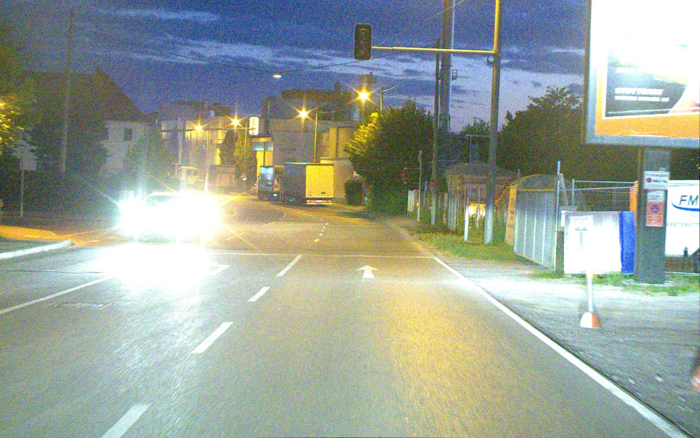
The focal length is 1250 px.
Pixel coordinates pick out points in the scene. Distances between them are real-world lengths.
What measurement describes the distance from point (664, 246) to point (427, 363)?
39.3 feet

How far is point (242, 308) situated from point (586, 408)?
8336mm

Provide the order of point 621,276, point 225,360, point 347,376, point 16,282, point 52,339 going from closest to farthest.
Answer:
1. point 347,376
2. point 225,360
3. point 52,339
4. point 16,282
5. point 621,276

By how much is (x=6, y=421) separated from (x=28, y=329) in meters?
5.90

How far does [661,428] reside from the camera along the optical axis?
8.64 m

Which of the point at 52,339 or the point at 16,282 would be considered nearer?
the point at 52,339

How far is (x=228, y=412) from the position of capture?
895 cm

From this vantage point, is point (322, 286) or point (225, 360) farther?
point (322, 286)

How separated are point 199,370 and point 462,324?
555 cm

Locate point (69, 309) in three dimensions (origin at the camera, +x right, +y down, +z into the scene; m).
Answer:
(-3.70, 1.25, 16.65)

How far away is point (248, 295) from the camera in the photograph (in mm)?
19404

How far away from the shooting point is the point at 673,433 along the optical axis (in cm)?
845

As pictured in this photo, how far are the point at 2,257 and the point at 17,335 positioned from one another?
1461 centimetres

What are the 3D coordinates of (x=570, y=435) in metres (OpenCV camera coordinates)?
(1.49, 1.47, 8.35)

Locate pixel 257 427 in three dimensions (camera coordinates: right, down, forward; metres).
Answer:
(-0.61, 1.42, 8.40)

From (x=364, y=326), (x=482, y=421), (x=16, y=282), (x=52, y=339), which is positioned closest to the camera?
(x=482, y=421)

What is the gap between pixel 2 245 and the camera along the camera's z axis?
102ft

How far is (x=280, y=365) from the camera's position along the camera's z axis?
11505mm

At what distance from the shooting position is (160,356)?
39.3 ft

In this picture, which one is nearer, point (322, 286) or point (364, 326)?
point (364, 326)

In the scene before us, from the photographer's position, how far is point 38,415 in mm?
8648

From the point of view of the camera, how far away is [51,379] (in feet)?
33.8

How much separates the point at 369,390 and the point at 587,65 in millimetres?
13866
